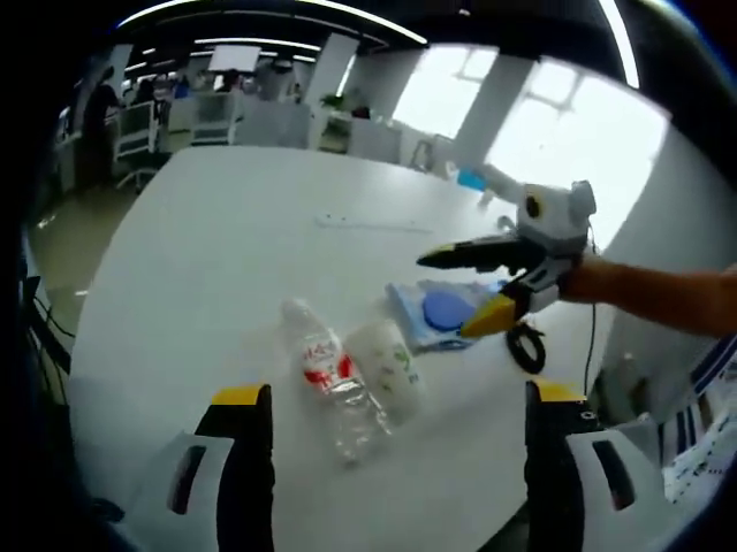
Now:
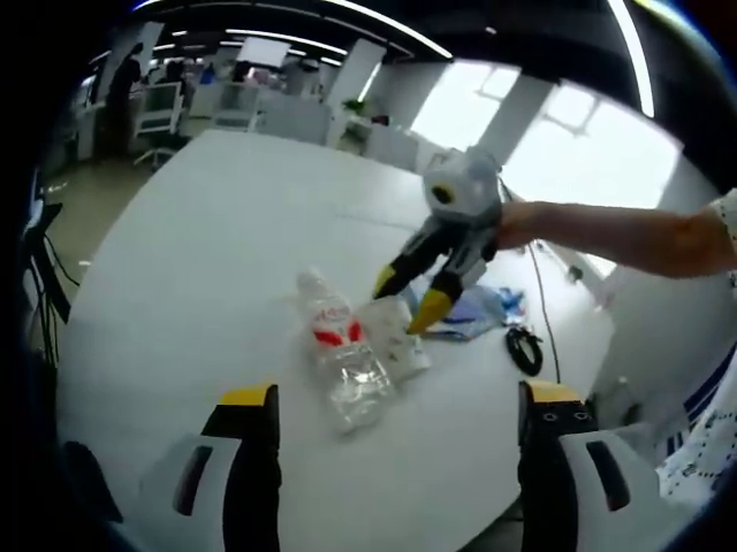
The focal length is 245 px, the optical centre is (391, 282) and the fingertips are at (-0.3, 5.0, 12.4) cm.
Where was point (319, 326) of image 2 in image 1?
[308, 365]
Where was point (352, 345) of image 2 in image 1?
[344, 381]
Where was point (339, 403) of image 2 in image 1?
[337, 435]
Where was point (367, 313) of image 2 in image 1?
[357, 344]
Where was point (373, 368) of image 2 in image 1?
[367, 401]
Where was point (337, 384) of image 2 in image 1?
[333, 420]
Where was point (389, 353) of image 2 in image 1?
[382, 384]
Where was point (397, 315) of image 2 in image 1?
[388, 342]
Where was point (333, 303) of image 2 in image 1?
[319, 338]
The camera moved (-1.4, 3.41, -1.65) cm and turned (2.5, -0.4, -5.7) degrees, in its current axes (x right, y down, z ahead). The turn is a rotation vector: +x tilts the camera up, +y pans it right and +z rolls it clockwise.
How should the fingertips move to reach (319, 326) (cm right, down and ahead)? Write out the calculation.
Match in image 1: (308, 365)
Lens distortion: too large to triangulate
Depth: about 21.3 cm
Right of the camera: about -6.6 cm
Down from the camera: about 3.9 cm
From the fingertips = (right, down, depth) - fingertips = (-6.6, 3.9, 21.3) - (-0.3, 5.0, 12.4) = (-6.3, -1.1, 8.9) cm
Is that point where the fingertips would close? no
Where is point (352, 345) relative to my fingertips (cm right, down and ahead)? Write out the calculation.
Match in image 1: (344, 381)
Lens distortion: too large to triangulate
Depth: about 20.9 cm
Right of the camera = (x - centre x) * depth / focal length = (352 - 391) * 20.9 / 245 = -3.3 cm
Down from the camera = (y - centre y) * depth / focal length = (345 - 282) * 20.9 / 245 = 5.4 cm
From the fingertips = (right, down, depth) - fingertips = (-3.3, 5.4, 20.9) - (-0.3, 5.0, 12.4) = (-3.0, 0.4, 8.5) cm
Is that point where the fingertips would close? no
